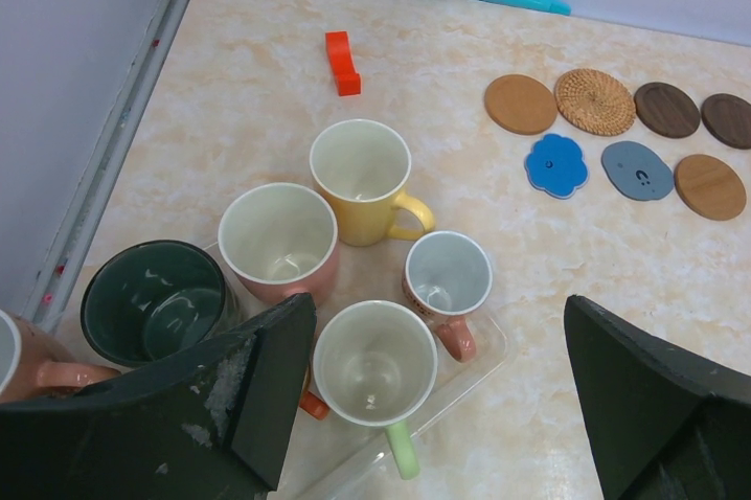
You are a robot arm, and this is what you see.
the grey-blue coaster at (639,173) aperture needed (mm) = 86
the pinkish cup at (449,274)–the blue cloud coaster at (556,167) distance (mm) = 205
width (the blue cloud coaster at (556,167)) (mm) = 70
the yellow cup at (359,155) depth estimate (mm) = 405
